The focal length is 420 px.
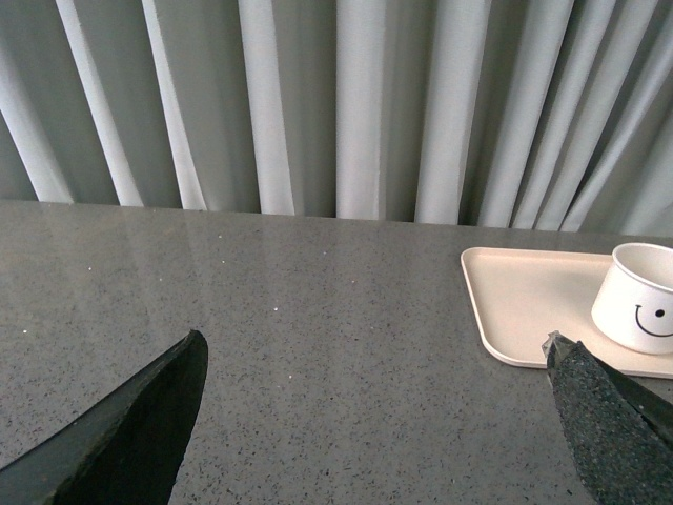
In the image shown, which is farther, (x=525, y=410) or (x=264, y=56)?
(x=264, y=56)

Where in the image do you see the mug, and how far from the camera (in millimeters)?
(637, 299), 394 millimeters

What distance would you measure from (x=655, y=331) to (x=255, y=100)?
55.7 centimetres

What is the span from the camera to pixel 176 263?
58.1cm

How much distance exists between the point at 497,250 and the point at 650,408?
0.557m

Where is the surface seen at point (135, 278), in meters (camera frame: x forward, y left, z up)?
(0.550, 0.264, -0.026)

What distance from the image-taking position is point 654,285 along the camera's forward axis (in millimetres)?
379

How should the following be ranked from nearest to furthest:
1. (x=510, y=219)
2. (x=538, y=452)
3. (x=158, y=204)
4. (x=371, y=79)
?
(x=538, y=452), (x=371, y=79), (x=510, y=219), (x=158, y=204)

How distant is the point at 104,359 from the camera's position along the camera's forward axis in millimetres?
425

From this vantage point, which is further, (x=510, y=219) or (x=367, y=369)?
(x=510, y=219)

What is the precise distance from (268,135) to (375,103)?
6.55 inches

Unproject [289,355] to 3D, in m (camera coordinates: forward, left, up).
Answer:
(0.431, 0.047, -0.099)

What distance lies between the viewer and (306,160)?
0.673 meters

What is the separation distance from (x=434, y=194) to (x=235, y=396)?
44.2 cm

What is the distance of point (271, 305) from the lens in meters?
0.502

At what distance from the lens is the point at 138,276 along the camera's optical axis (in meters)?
0.555

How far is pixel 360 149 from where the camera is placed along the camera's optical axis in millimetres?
633

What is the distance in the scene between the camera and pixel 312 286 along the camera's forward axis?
21.07 inches
